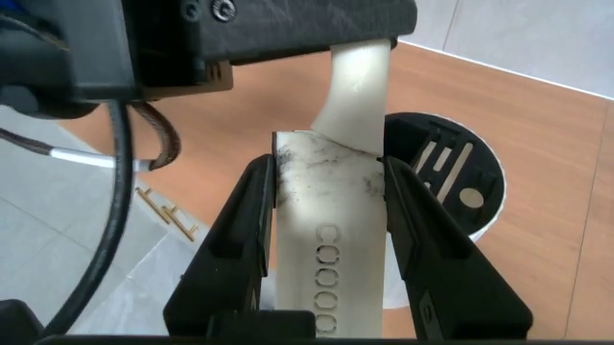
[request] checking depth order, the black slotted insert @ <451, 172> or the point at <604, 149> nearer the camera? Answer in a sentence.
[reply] The black slotted insert @ <451, 172> sits closer.
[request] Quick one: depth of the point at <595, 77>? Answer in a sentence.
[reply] The point at <595, 77> sits about 54.5cm away.
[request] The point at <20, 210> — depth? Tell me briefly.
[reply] 81.9cm.
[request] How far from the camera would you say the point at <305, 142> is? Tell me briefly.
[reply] Somewhere near 13.6cm.
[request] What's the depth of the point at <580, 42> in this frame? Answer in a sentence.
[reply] The camera is 52.0cm from the point at <580, 42>.
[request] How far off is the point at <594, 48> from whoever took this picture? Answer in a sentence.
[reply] The point at <594, 48> sits about 51.7cm away.
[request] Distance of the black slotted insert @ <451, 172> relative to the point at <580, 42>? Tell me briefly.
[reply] Roughly 46.1cm in a straight line.
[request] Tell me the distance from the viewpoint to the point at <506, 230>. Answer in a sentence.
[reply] It's roughly 45.0cm from the lens.
